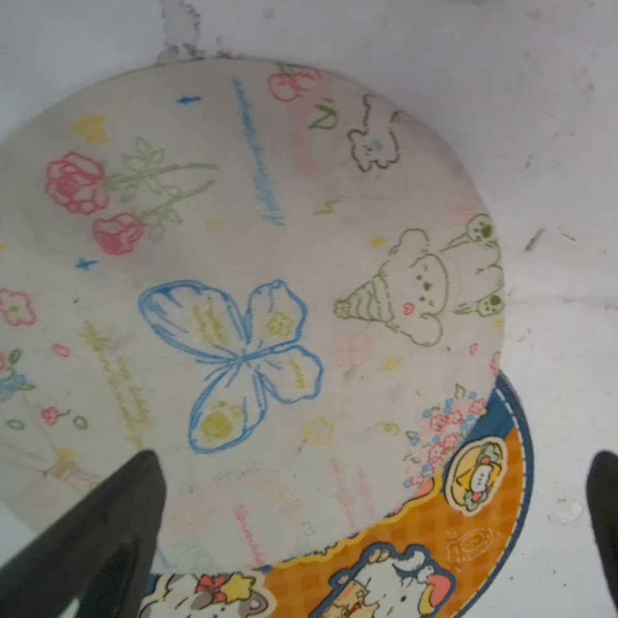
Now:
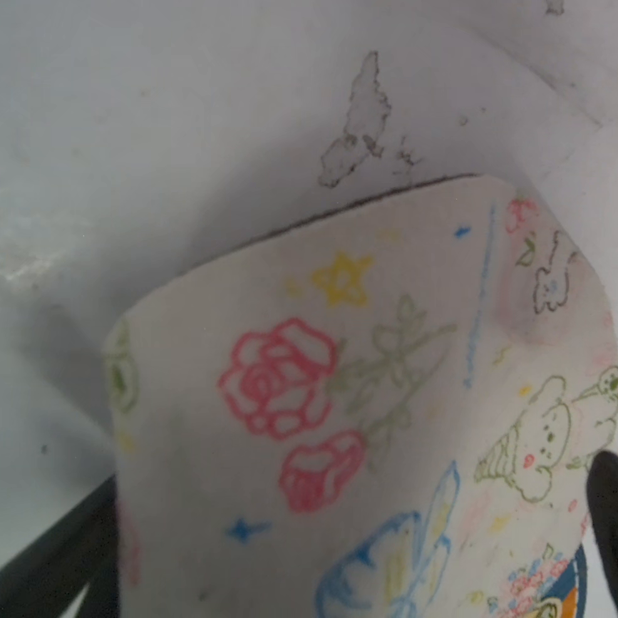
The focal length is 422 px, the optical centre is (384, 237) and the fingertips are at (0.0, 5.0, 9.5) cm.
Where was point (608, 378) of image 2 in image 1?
[477, 226]
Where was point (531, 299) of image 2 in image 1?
[349, 158]
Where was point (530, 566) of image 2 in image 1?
[444, 404]
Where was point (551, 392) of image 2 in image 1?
[412, 244]
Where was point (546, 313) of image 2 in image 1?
[376, 170]
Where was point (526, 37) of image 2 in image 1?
out of view
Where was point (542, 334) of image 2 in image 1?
[379, 189]
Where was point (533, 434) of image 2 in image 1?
[404, 283]
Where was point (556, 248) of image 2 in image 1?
[369, 111]
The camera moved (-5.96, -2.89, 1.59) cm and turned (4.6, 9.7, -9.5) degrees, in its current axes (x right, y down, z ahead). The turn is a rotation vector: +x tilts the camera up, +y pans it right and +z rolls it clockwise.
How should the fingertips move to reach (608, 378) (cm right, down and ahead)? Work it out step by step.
In image 1: (477, 226)
Lens distortion: small
Without the rotation = (477, 226) rotated by (-4.6, -9.7, 9.5) degrees = (402, 269)
Parallax in x = 402 − 608 = -206 px
Pixels from centre = 402 − 384 = 18 px
Depth = (focal length × move right − pixels from centre × move ahead) ÷ parallax = (422 × (-5.96) − 18 × 1.59) ÷ (-206) = (-2515.12 − 28.62) ÷ (-206) = -2543.74 ÷ (-206) = 12.3 cm
Right of the camera ≈ 6.5 cm
Down from the camera ≈ 3.9 cm
Offset = (right, down, depth) − fingertips = (6.5, 3.9, 12.3) − (0.0, 5.0, 9.5) = (6.5, -1.1, 2.8) cm
Between the fingers? no
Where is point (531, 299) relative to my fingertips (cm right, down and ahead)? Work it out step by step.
In image 1: (349, 158)
Lens distortion: small
Without the rotation = (349, 158) rotated by (-4.6, -9.7, 9.5) degrees = (288, 180)
Parallax in x = 288 − 531 = -243 px
Pixels from centre = 288 − 384 = -96 px
Depth = (focal length × move right − pixels from centre × move ahead) ÷ parallax = (422 × (-5.96) − (-96) × 1.59) ÷ (-243) = (-2515.12 − (-152.64)) ÷ (-243) = -2362.48 ÷ (-243) = 9.7 cm
Right of the camera = (x − centre x) × depth ÷ focal length = (531 − 384) × 9.7 ÷ 422 = 3.4 cm
Down from the camera = (y − centre y) × depth ÷ focal length = (299 − 237) × 9.7 ÷ 422 = 1.4 cm
Offset = (right, down, depth) − fingertips = (3.4, 1.4, 9.7) − (0.0, 5.0, 9.5) = (3.4, -3.6, 0.2) cm
Between the fingers? no
